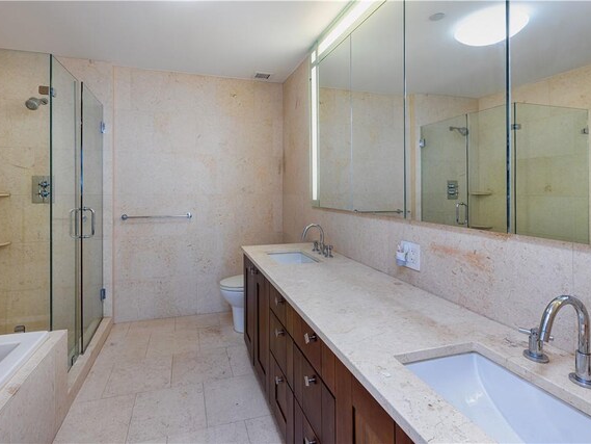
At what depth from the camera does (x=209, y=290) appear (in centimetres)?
354

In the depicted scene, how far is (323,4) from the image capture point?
2.15 meters

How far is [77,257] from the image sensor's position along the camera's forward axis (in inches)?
103

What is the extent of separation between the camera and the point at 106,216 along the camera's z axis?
319cm

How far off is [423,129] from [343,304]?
0.90 m

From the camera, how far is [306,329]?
129 cm

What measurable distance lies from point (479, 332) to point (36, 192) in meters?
3.10

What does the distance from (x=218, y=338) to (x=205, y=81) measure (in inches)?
95.3

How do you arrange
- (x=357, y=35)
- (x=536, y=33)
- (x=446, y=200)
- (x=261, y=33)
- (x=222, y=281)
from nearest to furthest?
(x=536, y=33) → (x=446, y=200) → (x=357, y=35) → (x=261, y=33) → (x=222, y=281)

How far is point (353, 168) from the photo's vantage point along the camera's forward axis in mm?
2306

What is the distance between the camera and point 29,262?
2750 mm

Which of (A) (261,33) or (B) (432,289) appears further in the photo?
(A) (261,33)

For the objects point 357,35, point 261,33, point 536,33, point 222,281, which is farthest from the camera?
point 222,281

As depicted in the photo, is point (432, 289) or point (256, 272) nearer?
point (432, 289)

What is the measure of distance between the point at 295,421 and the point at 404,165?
4.22 ft

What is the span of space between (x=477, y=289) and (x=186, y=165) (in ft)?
9.48

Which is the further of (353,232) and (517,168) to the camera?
(353,232)

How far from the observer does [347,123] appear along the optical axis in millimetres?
2371

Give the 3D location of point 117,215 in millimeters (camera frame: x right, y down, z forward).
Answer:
(-1635, -57, 3248)

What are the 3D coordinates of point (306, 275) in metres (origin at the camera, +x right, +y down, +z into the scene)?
(0.06, 0.28, 1.85)

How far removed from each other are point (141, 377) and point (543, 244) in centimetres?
241

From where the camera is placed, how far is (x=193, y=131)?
343cm

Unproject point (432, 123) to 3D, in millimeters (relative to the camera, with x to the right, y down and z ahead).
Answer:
(623, -447, 1564)
